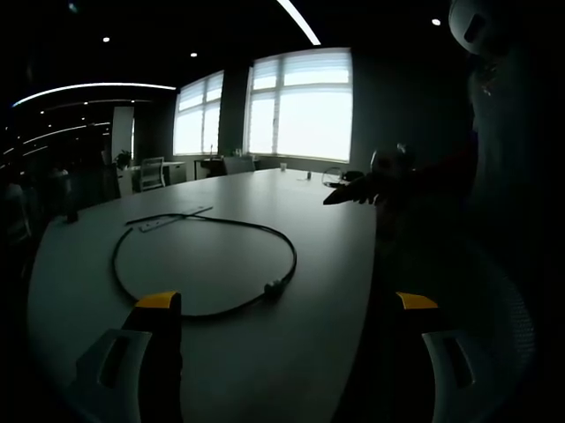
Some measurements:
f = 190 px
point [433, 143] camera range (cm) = 160.7
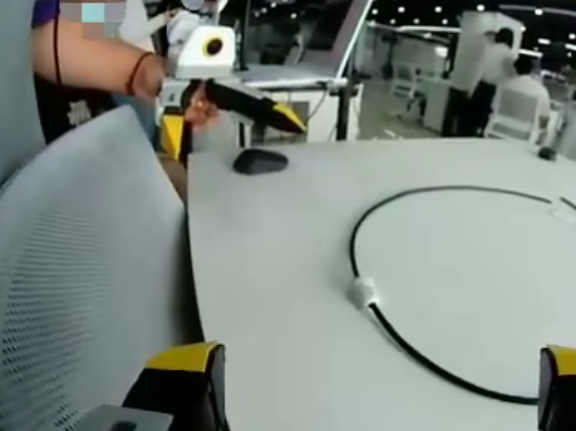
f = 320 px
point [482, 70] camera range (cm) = 238.9
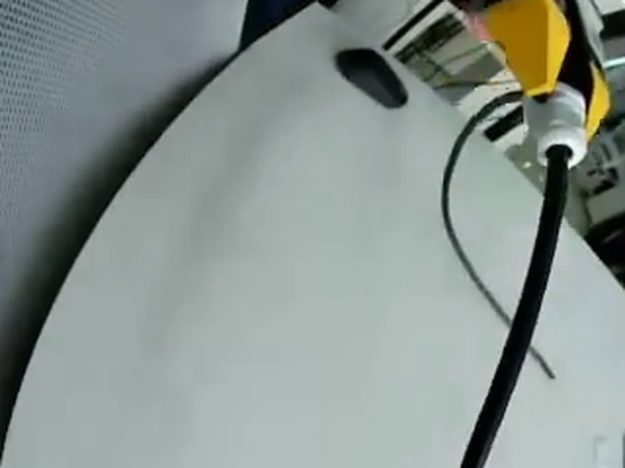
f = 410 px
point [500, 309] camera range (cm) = 40.0
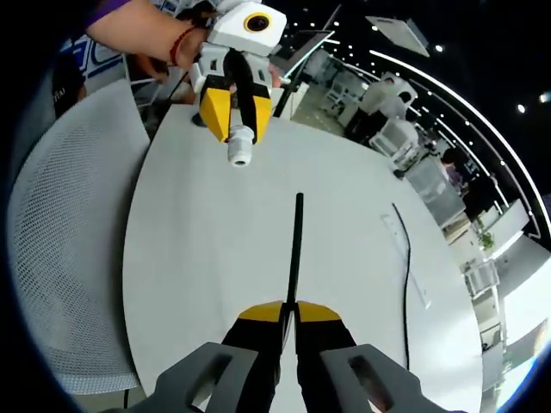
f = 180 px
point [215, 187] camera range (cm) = 29.6
